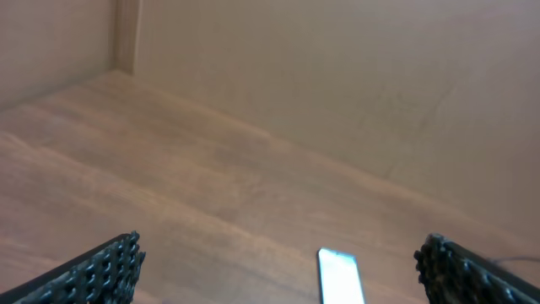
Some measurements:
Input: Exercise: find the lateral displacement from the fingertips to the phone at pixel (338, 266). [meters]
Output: 0.121m to the right or so.
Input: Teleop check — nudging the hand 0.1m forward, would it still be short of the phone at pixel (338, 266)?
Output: Yes.
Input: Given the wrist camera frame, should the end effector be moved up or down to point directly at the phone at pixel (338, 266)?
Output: Move the hand down.
